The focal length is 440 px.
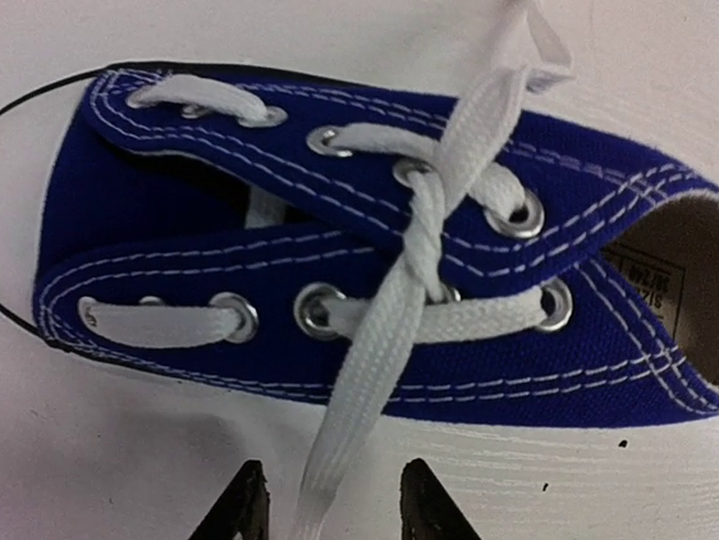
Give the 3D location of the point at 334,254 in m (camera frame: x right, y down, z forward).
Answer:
(-0.004, -0.002, 0.066)

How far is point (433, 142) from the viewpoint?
0.067 m

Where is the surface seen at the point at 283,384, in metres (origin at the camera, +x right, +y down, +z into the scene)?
(-0.013, 0.020, 0.075)

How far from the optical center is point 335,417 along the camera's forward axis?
71 millimetres

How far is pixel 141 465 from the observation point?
4.77 inches

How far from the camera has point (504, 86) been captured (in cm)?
6.4

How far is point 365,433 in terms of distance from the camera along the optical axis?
7.2 cm

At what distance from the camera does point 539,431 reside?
4.89 inches

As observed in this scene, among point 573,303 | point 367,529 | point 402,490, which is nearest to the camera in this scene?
point 573,303

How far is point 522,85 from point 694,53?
14.9cm

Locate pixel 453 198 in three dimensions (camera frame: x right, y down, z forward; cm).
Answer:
(1.4, -1.0, 6.2)

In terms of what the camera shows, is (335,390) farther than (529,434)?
No

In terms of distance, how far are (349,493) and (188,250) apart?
0.303 feet

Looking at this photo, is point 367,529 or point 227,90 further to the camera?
point 367,529

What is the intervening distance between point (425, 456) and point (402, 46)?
12.9cm

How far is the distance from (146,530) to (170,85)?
0.140m

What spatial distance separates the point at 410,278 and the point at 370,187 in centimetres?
1.6

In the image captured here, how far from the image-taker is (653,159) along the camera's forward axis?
0.066m

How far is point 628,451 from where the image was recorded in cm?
12.5

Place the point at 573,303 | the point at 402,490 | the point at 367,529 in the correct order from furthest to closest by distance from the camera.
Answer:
the point at 367,529 → the point at 402,490 → the point at 573,303

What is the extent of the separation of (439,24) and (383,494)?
0.153 meters

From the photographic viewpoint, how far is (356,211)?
0.065 meters

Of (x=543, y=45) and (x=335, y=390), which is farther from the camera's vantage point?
(x=543, y=45)
